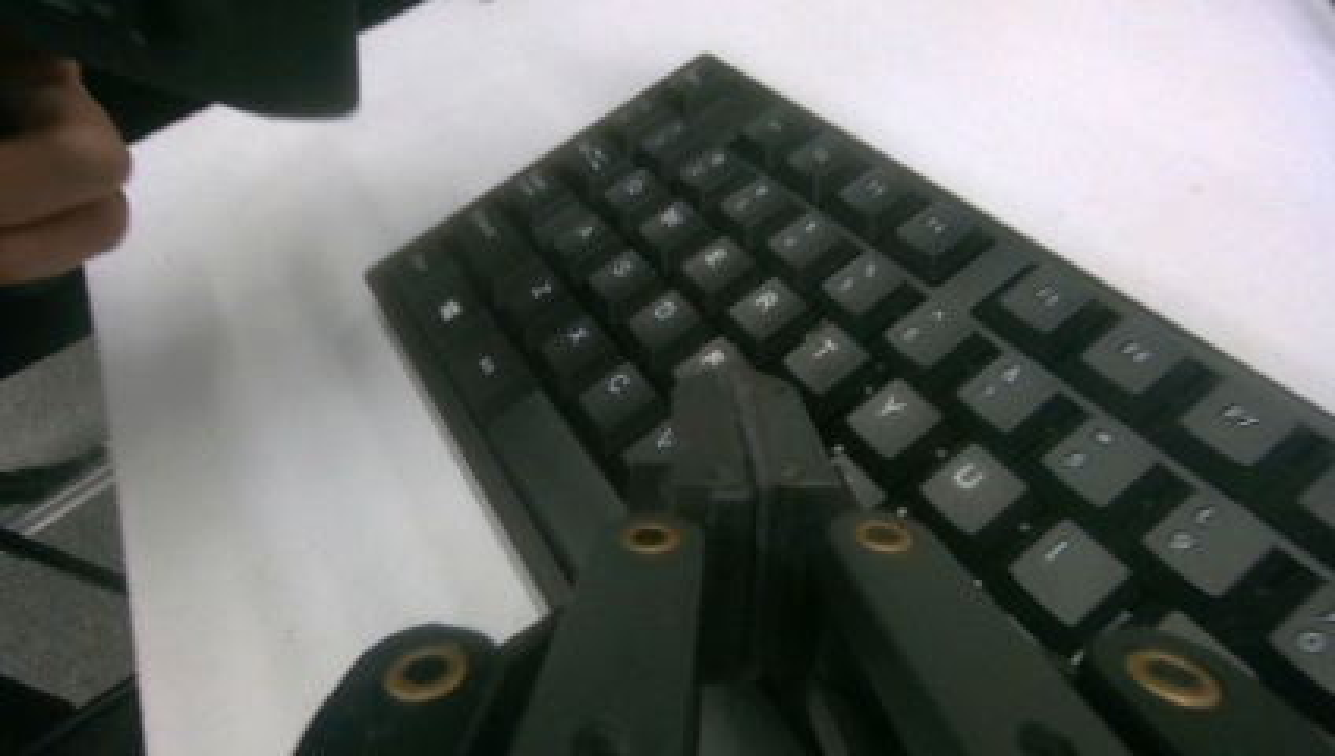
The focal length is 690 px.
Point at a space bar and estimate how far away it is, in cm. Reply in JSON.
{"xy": [568, 496], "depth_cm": 13.9}
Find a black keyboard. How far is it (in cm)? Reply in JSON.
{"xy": [710, 240], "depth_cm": 16.9}
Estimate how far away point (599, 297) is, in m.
0.165
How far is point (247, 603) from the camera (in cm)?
16.1
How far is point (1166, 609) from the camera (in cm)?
10.4
